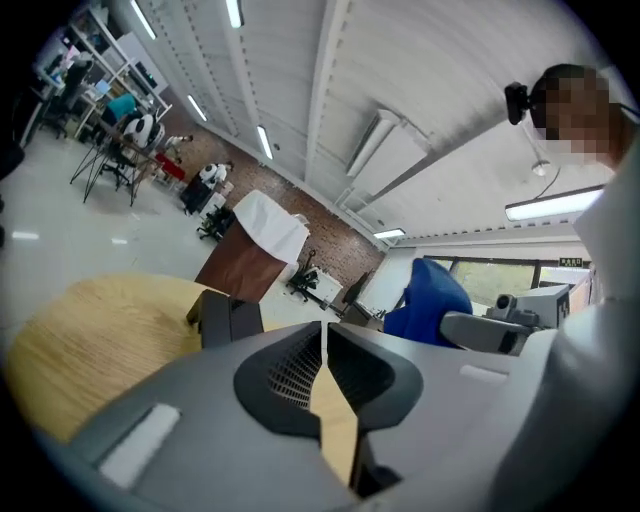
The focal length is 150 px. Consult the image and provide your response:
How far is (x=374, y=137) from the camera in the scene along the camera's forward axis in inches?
62.79

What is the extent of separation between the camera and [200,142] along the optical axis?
145.53 inches

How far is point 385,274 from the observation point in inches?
164.33

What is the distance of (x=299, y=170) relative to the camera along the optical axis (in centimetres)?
429.7

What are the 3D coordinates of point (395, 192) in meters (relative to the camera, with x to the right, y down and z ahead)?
(1.446, -1.150, 2.706)

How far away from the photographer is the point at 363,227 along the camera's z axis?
4603mm

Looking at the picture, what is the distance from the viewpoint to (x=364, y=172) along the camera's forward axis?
7.631ft

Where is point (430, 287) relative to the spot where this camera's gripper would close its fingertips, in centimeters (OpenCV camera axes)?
(8.9, -2.0, 0.6)

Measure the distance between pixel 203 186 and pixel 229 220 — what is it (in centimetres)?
219.4

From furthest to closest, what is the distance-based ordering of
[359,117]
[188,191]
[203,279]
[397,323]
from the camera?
[188,191], [359,117], [203,279], [397,323]

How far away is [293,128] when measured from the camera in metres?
2.701

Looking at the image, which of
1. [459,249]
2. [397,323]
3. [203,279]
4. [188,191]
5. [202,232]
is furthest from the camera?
[188,191]

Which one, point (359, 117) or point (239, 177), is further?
point (239, 177)

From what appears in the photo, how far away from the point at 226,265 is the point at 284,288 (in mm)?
2708

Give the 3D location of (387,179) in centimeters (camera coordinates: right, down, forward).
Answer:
(102.3, -111.9, 213.6)

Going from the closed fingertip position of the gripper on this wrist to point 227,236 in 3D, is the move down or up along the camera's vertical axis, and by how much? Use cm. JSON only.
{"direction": "up", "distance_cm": 13.1}

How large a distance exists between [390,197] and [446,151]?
1.635 metres

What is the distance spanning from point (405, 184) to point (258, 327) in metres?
2.723

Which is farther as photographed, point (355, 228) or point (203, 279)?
point (355, 228)

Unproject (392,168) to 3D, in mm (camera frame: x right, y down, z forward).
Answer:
(996, -1168, 1877)

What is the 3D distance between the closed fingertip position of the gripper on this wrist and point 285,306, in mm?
2653

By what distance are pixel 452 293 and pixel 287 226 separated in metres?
0.785

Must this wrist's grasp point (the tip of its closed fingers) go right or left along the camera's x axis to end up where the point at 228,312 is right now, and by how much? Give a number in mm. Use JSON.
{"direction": "left", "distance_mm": 164}

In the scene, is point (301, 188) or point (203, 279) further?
point (301, 188)

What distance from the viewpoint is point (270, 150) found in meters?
3.451

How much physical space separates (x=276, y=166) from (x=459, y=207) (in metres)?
4.843

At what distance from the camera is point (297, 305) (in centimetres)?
290.2
